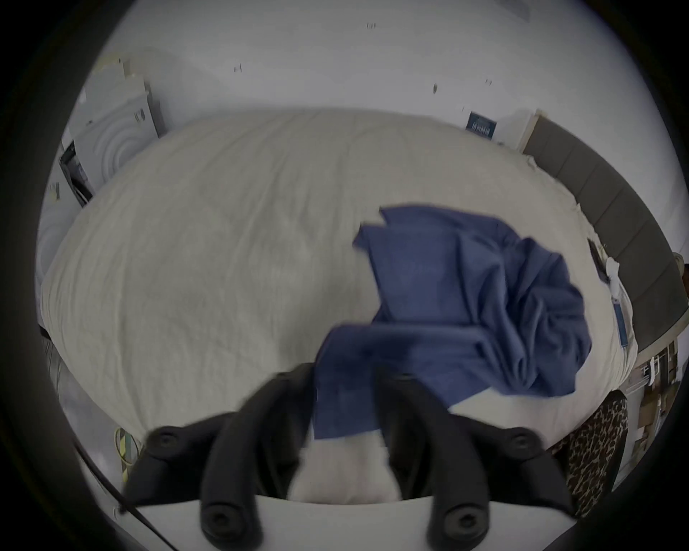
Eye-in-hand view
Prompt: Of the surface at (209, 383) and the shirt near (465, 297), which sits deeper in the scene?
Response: shirt near (465, 297)

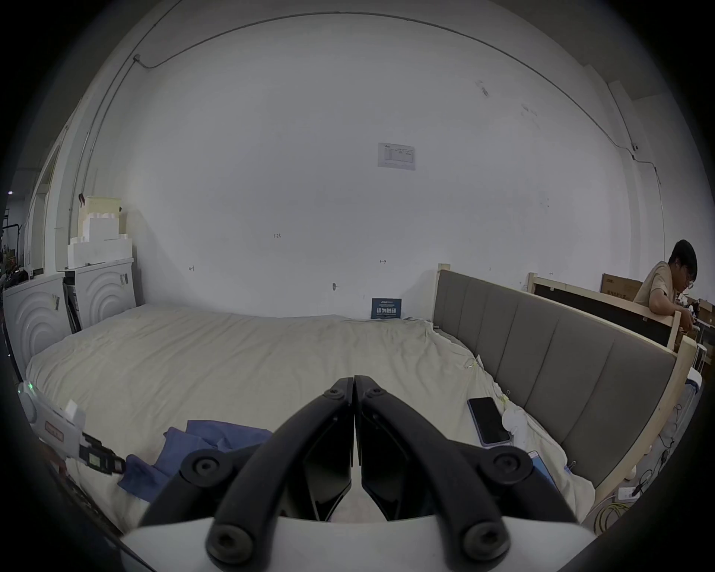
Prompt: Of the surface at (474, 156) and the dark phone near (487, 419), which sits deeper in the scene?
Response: surface at (474, 156)

